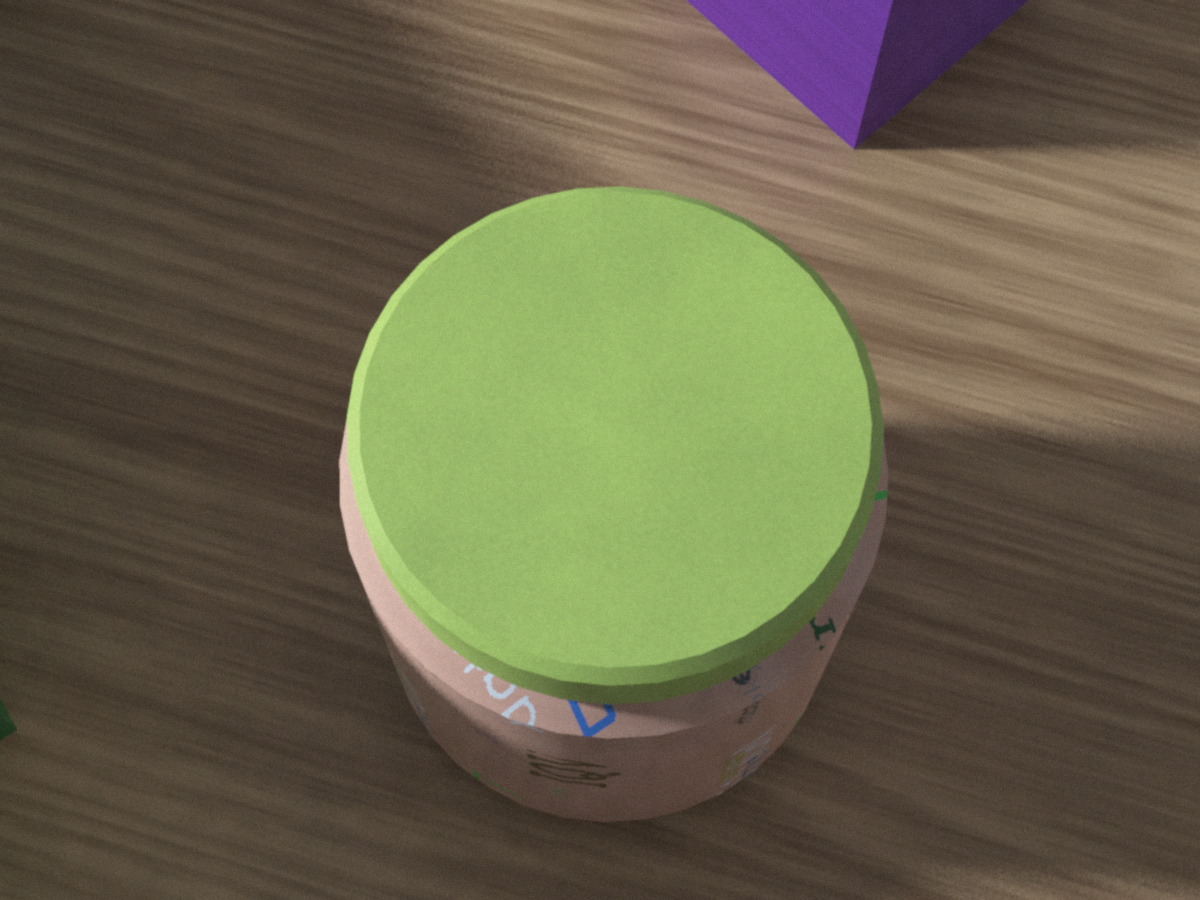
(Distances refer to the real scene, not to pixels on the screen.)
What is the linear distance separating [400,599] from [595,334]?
0.158 ft

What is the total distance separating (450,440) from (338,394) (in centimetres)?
11.1

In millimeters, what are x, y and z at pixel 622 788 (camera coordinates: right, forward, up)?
(4, 303, -56)

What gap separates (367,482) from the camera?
25.9 cm

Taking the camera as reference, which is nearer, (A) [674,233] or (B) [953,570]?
(A) [674,233]

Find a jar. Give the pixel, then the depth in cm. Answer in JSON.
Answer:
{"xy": [613, 496], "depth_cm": 25.8}

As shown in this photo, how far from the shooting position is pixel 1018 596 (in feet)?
1.159

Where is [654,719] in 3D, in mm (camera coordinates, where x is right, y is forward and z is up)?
(8, 265, -39)

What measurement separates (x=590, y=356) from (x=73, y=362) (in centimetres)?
14.7

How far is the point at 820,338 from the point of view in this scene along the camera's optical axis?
26.7 centimetres

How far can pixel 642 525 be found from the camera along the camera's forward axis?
10.11 inches

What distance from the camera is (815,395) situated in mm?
264

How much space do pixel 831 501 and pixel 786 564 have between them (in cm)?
1.1

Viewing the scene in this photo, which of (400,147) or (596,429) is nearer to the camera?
(596,429)

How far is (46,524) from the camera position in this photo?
358 mm

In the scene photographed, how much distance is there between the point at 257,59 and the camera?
39.6 centimetres

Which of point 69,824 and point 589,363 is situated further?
point 69,824

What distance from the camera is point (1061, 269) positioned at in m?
0.379
